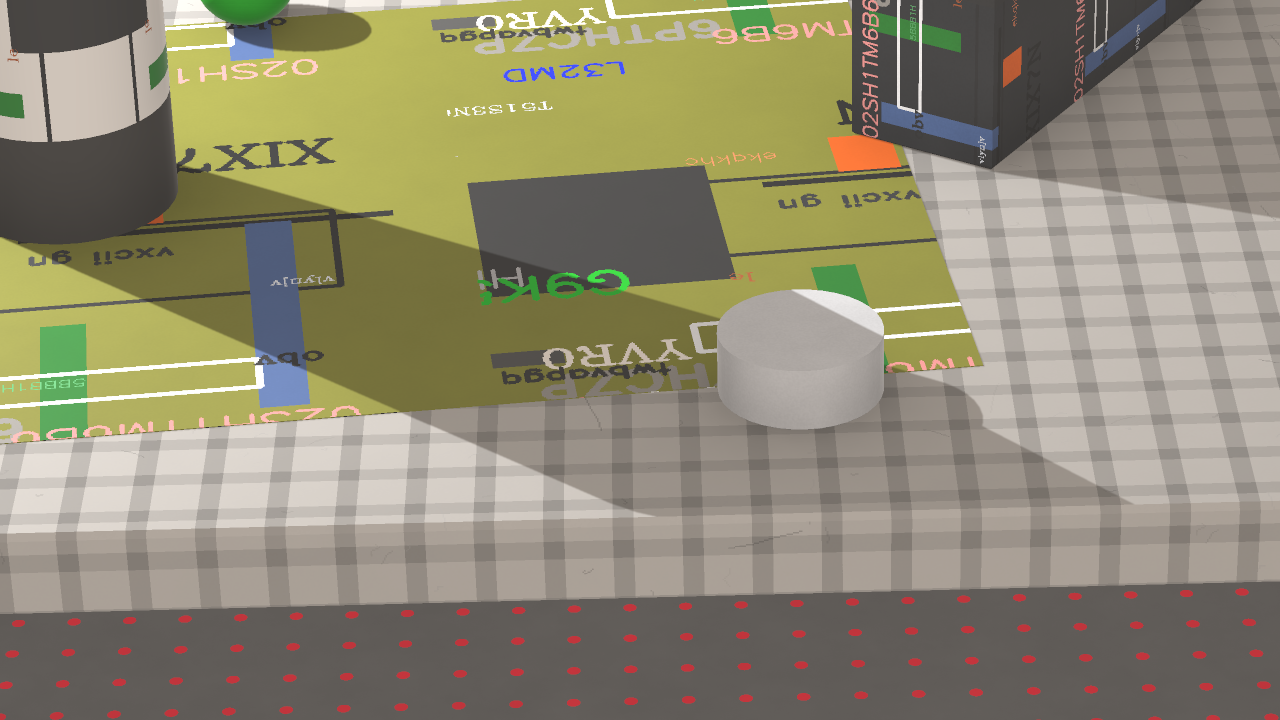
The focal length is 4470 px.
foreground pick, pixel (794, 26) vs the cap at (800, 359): The cap at (800, 359)
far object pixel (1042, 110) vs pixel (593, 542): Pixel (1042, 110)
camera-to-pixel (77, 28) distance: 1.52 metres
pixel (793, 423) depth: 1.43 metres
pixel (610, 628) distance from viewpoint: 2.93 metres
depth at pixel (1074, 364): 1.47 metres
